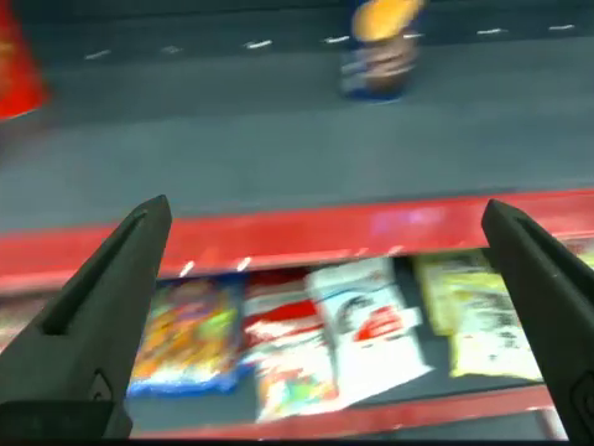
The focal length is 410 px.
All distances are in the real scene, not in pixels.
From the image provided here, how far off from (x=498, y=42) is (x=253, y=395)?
60.8 cm

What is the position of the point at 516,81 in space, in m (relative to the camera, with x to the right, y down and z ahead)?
(0.247, -0.159, 0.457)

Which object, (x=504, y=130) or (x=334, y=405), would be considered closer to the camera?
(x=504, y=130)

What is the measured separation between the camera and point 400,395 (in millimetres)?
614

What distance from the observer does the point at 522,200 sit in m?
0.31

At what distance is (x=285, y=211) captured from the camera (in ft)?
0.98

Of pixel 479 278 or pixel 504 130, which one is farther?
pixel 479 278

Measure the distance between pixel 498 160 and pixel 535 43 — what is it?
31.5cm

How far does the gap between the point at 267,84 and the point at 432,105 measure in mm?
180

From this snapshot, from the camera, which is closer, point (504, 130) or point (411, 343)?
point (504, 130)

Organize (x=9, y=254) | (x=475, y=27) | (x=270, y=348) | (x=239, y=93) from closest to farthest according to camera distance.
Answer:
(x=9, y=254) → (x=239, y=93) → (x=475, y=27) → (x=270, y=348)

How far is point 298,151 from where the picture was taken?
0.36 meters

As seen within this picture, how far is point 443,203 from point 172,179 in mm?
213

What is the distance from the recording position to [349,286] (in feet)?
2.27

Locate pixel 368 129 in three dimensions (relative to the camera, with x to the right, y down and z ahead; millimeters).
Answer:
(66, -86, 380)

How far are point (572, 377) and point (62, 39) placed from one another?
0.58 m

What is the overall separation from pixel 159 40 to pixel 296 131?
24.8 centimetres

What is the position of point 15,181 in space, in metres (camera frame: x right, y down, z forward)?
(-0.232, -0.034, 0.336)

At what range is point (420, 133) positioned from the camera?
37.4cm

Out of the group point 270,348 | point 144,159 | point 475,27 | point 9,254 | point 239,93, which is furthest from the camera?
point 270,348

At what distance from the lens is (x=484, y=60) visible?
0.50 meters

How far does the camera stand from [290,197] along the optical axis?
1.015 ft

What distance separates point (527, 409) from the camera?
0.64 meters
